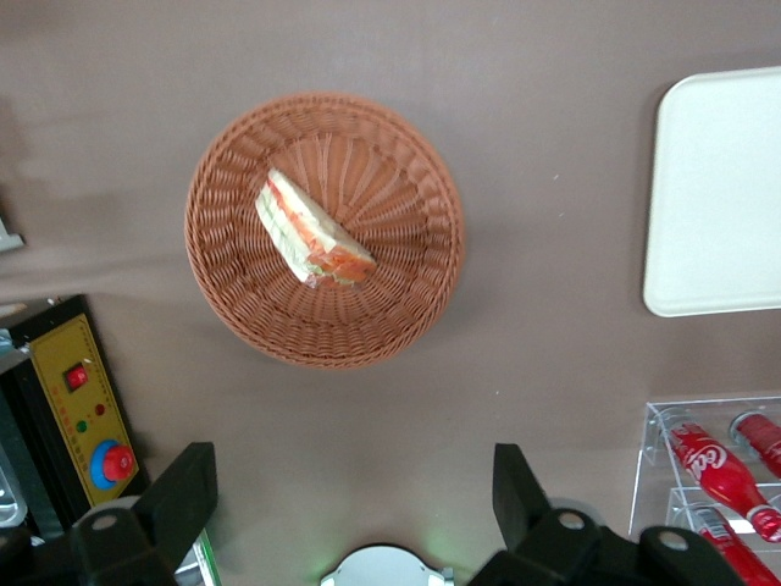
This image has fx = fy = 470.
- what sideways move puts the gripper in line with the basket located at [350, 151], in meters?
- left 0.032 meters
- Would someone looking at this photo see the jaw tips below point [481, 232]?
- yes
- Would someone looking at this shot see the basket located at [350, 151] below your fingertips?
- no
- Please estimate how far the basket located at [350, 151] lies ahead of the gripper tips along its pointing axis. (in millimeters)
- around 374 millimeters
